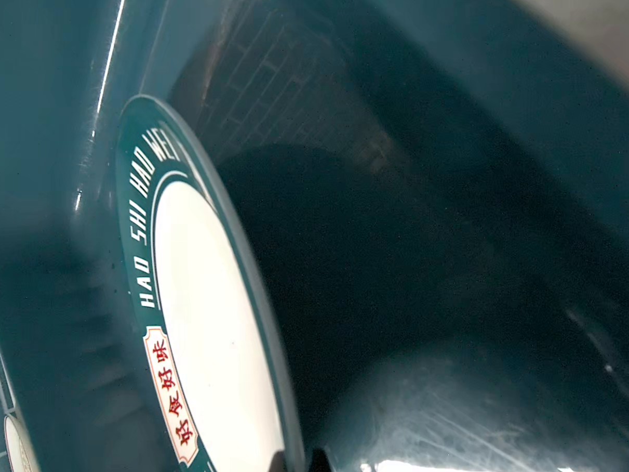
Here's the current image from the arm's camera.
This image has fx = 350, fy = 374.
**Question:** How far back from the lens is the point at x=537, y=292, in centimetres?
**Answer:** Approx. 9.5 cm.

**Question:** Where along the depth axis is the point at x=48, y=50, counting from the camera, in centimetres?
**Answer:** Approx. 19.0 cm.

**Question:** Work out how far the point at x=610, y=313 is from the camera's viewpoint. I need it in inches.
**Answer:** Approx. 3.4 in.

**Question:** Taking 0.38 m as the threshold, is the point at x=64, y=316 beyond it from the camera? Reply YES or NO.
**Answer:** NO.

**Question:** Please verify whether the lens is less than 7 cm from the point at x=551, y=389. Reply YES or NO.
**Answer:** NO.

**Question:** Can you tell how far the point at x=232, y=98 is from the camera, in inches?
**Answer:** Approx. 6.2 in.

